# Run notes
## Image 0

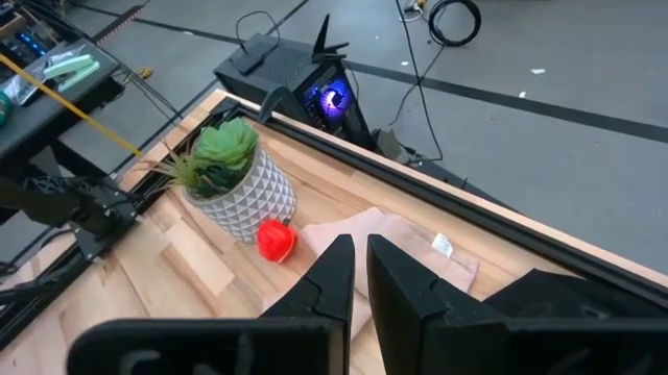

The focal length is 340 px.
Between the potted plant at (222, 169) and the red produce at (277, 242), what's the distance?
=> 12.6 cm
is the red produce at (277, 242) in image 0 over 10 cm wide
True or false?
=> False
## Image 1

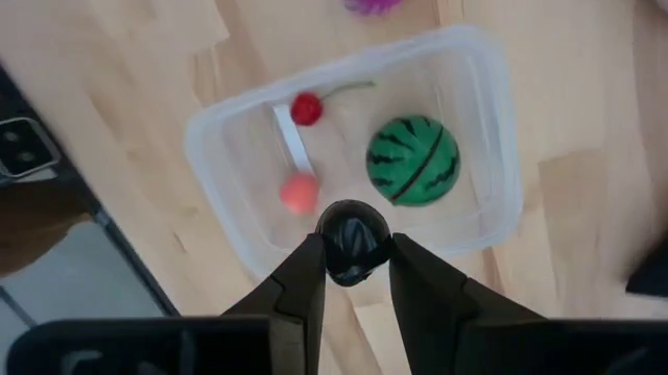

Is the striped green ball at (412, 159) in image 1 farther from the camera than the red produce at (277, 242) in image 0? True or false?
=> False
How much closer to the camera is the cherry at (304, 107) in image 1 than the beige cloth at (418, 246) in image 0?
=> 16.6 cm
